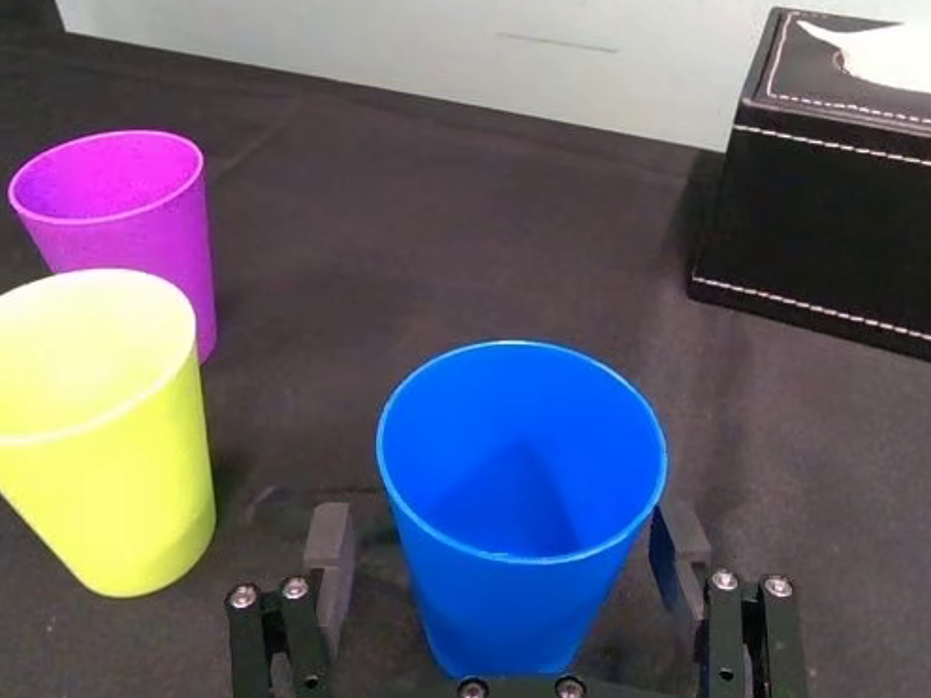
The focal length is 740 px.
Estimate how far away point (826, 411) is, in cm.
28.2
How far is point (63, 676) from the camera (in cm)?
20.2
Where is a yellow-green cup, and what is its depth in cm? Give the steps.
Position in the image: (64, 386)
Endpoints: (2, 296), (213, 526)
Size in pixels = √((213 − 2)² + (526 − 296)²) = 312 px
Physical size ≈ 9.0 cm
Distance from the camera = focal length × physical size ÷ size in pixels = 740 × 9.0 ÷ 312 = 21.3 cm
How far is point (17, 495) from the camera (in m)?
0.180
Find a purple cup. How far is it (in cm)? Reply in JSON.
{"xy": [111, 198], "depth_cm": 28.5}
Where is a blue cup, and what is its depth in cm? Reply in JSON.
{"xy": [520, 452], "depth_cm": 20.1}
